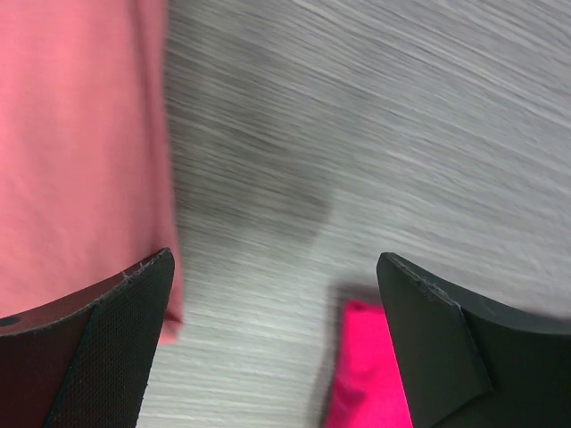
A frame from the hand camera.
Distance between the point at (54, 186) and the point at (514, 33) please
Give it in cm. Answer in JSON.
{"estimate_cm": 24}
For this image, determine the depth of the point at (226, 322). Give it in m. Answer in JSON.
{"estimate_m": 0.19}
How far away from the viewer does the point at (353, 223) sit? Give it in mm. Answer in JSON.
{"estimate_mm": 189}
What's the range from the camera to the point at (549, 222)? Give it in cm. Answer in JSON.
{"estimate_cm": 21}
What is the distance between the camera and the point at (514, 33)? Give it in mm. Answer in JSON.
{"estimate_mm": 178}
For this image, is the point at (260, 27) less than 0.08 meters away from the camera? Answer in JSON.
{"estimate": false}
